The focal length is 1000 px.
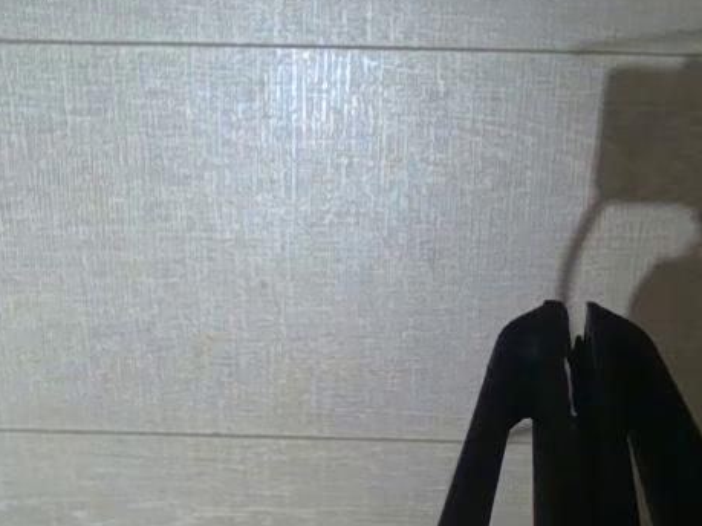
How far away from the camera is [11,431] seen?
1.800ft

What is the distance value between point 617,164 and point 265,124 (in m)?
0.168

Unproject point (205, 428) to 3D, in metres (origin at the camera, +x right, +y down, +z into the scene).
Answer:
(-0.074, 0.088, 0.532)

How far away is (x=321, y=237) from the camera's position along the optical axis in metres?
0.500

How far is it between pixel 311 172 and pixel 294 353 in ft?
0.304

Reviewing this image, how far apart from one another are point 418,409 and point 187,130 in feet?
0.581

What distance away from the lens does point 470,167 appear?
0.483 m

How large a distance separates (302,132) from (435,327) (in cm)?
11.5

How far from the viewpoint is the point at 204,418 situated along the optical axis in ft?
1.741

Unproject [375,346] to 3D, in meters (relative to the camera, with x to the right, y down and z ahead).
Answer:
(0.014, 0.042, 0.508)

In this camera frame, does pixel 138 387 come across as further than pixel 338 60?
Yes

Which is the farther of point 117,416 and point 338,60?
point 117,416

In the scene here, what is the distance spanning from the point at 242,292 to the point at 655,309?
0.679 ft

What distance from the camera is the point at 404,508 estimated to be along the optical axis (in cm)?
52.6

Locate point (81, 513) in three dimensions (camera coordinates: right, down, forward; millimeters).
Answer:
(-145, 137, 554)

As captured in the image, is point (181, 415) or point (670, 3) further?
point (181, 415)

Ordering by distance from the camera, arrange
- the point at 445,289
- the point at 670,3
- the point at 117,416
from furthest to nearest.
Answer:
the point at 117,416 > the point at 445,289 > the point at 670,3

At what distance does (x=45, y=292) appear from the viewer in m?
0.528

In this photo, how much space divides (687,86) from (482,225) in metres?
0.116

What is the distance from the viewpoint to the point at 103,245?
0.518 metres

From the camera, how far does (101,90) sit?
50.2 centimetres

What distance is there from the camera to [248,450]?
53.1 centimetres

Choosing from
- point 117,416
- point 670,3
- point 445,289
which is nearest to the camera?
point 670,3
